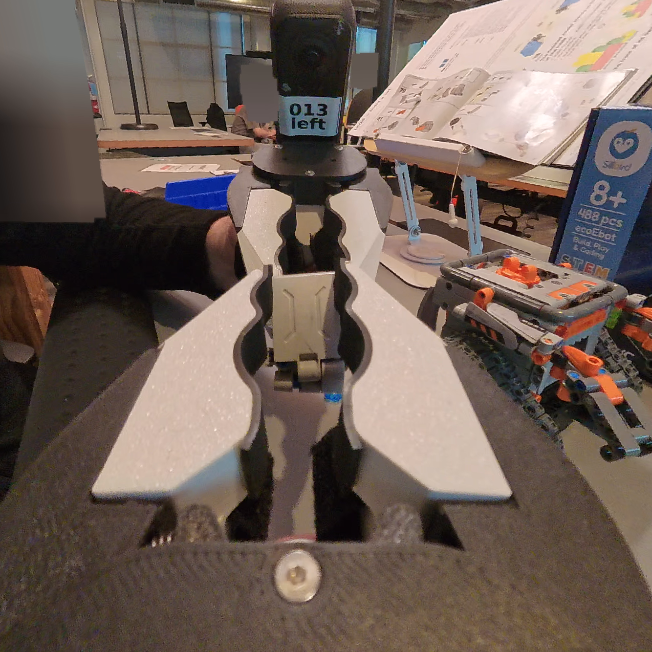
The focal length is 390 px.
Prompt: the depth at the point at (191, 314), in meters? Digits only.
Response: 0.441

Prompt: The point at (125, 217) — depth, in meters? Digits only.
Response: 0.378

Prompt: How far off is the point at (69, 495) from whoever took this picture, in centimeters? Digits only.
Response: 6.1

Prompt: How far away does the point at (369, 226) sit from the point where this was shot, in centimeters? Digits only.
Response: 20.5

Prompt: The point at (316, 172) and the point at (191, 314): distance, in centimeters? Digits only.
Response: 26.9

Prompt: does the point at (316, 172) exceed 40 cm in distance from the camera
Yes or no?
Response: no

